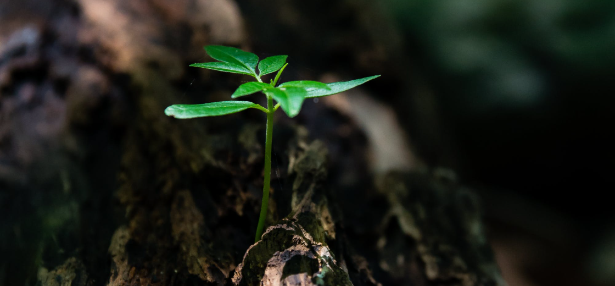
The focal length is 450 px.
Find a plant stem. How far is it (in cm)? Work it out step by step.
Position in the image: (266, 169)
Opposite edges: (260, 239), (271, 97)
Apparent span = √((271 − 260)² + (239 − 97)²) = 142 px
True span ≈ 4.6 cm
Depth = focal length × true span ÷ apparent span = 450 × 4.6 ÷ 142 = 14.6 cm
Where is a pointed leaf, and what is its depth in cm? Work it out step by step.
Position in the image: (208, 108)
Opposite edges: (164, 112), (257, 105)
Apparent span = √((257 − 164)² + (112 − 105)²) = 93 px
True span ≈ 2.6 cm
Depth = focal length × true span ÷ apparent span = 450 × 2.6 ÷ 93 = 12.6 cm
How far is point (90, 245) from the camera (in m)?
0.18
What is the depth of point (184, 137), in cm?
20.8
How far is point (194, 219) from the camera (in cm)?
18.3
